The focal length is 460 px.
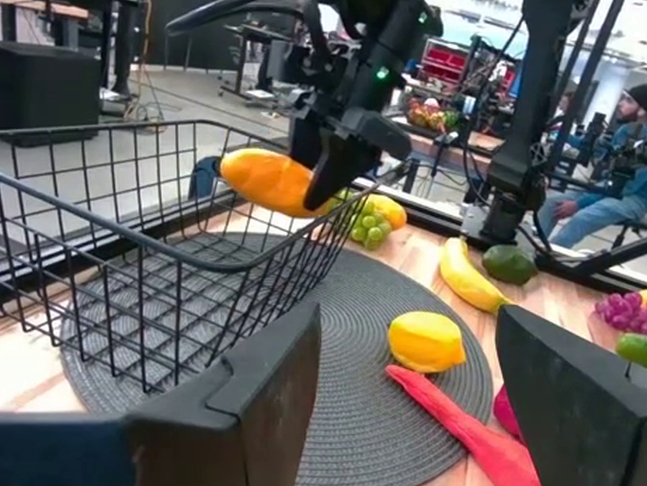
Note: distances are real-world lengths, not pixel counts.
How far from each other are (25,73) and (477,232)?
2.857m

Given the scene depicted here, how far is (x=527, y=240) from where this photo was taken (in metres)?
0.757

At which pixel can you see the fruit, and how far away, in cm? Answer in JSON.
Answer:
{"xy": [275, 180], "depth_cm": 34.1}

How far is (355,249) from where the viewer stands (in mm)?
624

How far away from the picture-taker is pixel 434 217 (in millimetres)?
807

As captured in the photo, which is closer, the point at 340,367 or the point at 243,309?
the point at 340,367

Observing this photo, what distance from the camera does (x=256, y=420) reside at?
6.4cm

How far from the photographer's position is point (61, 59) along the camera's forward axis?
9.352 ft

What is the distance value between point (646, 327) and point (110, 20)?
164.19 inches

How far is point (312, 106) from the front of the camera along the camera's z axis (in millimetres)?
378

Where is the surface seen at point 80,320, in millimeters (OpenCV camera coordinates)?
(-179, 58, 358)

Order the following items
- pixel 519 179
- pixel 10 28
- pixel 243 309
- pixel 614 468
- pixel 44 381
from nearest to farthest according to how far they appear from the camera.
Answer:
pixel 614 468 < pixel 44 381 < pixel 243 309 < pixel 519 179 < pixel 10 28

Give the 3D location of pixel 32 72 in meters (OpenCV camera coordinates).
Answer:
(-1.611, -0.954, 2.732)

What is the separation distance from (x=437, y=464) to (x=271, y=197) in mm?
222

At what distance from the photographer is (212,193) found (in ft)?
2.211

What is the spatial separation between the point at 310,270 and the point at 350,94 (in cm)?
19.3

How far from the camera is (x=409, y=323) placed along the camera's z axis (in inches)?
15.66

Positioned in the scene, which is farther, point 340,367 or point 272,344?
point 340,367
